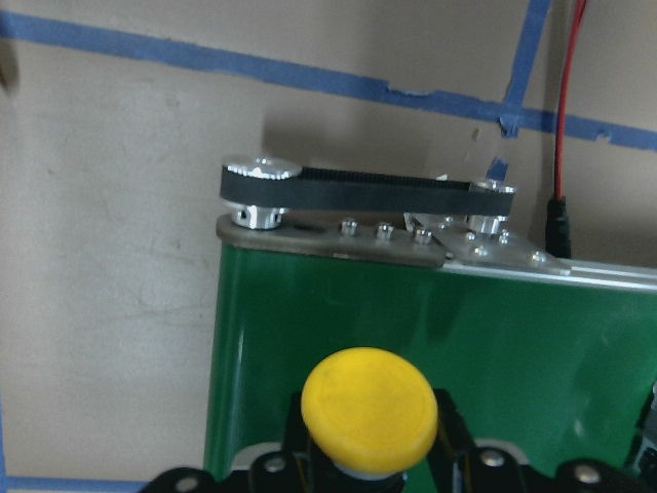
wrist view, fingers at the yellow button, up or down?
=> up
